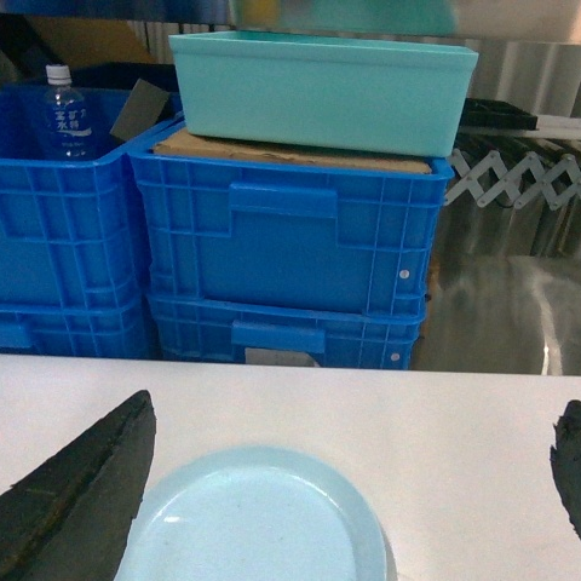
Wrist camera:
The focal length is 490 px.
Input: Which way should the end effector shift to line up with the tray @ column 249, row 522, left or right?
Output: Left.
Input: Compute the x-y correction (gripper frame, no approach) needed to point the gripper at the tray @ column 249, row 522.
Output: 5.6 cm left, 25.2 cm down.
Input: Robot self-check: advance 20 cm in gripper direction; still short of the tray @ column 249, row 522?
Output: No.
